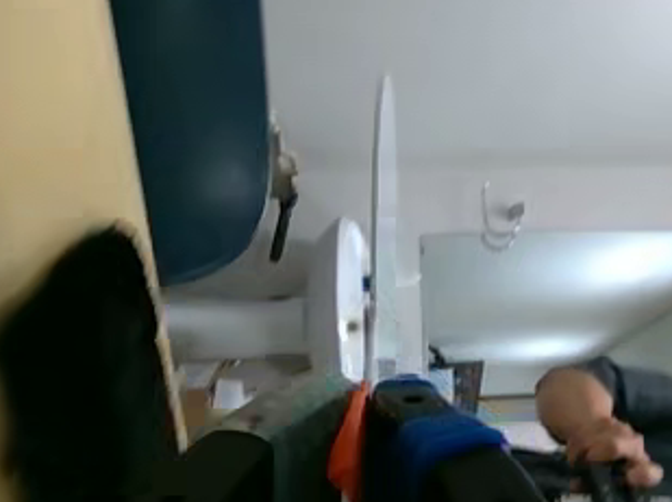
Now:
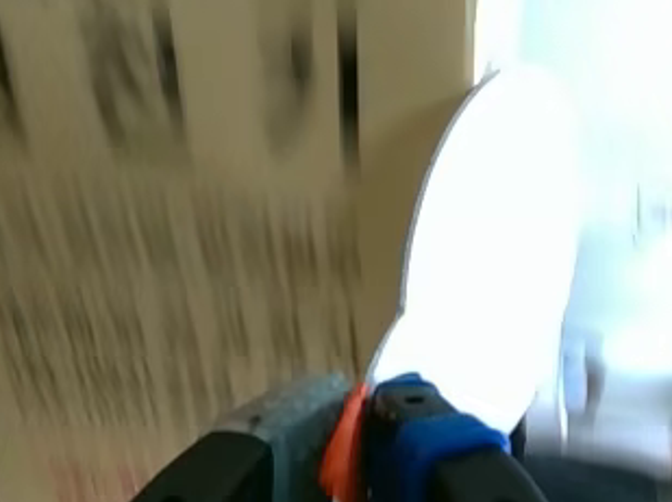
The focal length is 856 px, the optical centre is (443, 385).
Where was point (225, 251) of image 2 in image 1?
out of view
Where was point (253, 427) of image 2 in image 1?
on the gripper
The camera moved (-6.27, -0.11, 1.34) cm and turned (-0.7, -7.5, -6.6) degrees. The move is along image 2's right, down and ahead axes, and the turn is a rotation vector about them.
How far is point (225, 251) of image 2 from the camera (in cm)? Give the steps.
Same point in image 1: out of view, so can't triangulate
Estimated depth ≈ 14.5 cm
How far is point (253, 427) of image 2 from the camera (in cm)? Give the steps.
Same point in image 1: it moves with the camera, so can't triangulate
Estimated depth ≈ 10.1 cm
